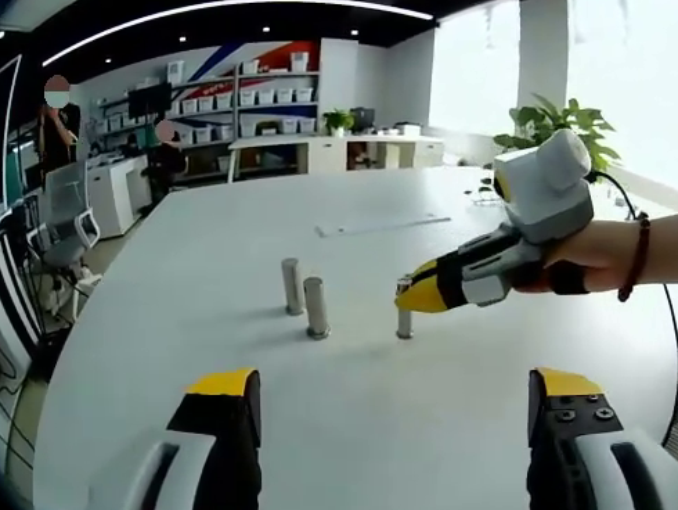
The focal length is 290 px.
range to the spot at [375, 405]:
8.7 in.
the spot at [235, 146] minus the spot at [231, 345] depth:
100.0 in.
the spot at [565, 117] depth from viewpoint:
24.0 in.
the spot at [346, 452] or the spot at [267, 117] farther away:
The spot at [267, 117].
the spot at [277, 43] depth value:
168.5 in.
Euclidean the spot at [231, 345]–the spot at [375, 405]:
6.4 in.
